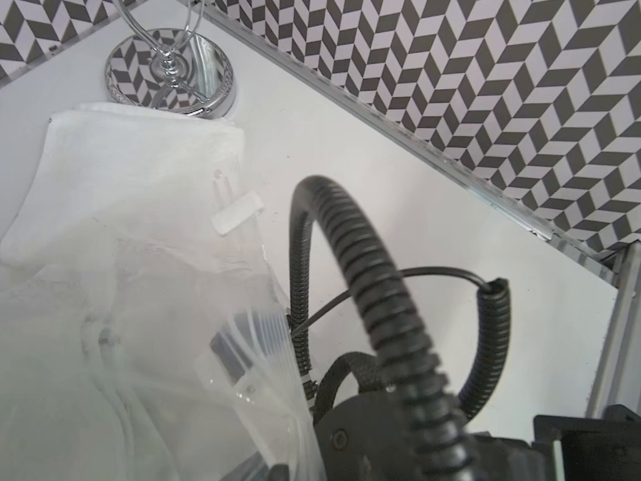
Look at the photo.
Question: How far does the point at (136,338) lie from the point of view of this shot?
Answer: It's 11.3 inches away.

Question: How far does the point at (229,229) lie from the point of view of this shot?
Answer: It's 14.1 inches away.

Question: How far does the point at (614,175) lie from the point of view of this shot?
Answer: It's 15.8 inches away.

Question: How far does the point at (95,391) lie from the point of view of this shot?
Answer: It's 10.1 inches away.

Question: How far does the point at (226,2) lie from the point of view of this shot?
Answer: It's 19.8 inches away.

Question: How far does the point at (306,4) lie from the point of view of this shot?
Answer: It's 17.6 inches away.

